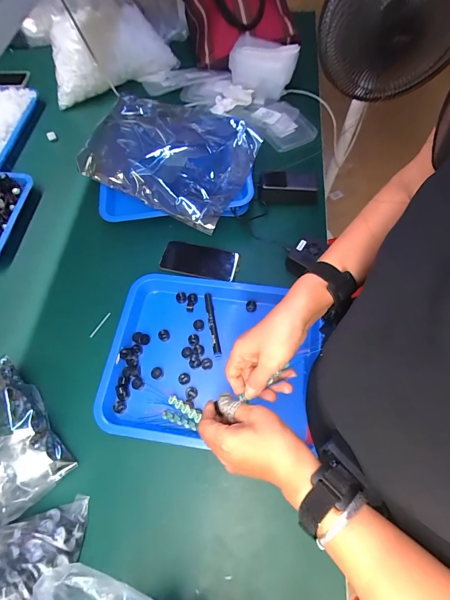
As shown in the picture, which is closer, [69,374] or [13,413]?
[13,413]

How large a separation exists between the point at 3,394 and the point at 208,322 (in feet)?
1.174

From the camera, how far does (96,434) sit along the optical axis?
571 millimetres

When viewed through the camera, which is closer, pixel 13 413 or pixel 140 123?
pixel 13 413

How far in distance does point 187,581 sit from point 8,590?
0.769ft

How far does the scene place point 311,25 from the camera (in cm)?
88.6

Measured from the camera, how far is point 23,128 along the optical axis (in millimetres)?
748

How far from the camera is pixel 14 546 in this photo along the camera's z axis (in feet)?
1.354

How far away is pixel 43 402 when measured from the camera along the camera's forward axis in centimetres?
54.6

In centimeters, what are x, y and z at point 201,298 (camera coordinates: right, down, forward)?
(-4.8, -0.3, 62.9)

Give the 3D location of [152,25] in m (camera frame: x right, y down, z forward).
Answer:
(-0.177, -0.667, 0.754)

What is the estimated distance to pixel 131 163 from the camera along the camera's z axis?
0.655 meters

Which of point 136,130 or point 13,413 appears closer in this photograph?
point 13,413

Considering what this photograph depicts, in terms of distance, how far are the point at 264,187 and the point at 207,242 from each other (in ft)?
0.587

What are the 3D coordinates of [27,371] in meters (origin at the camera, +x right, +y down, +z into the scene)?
(-0.355, 0.128, 0.558)

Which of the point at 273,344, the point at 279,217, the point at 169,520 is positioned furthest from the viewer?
the point at 279,217

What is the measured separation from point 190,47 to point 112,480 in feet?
3.594

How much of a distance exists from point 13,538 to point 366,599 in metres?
0.447

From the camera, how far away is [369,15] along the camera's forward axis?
63.1 cm

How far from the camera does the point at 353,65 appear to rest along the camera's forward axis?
66.4cm

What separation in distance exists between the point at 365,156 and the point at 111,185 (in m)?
1.402

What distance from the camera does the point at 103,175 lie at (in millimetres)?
663

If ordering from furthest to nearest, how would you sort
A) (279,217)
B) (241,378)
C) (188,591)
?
(279,217) → (188,591) → (241,378)
